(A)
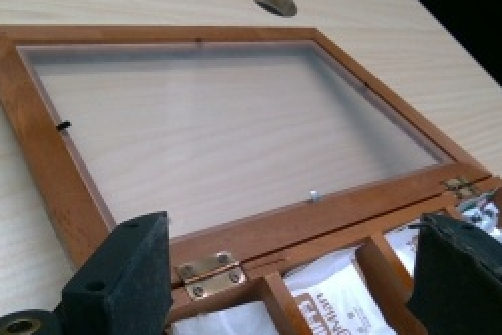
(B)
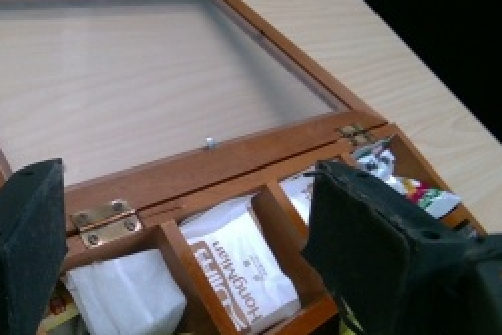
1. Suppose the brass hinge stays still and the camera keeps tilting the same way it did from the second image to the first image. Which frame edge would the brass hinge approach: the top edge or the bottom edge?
the bottom edge
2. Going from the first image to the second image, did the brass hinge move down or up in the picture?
up
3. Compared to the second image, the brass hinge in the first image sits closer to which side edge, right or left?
right
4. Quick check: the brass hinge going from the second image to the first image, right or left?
right
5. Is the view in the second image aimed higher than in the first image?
no
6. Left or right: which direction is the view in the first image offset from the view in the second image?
left
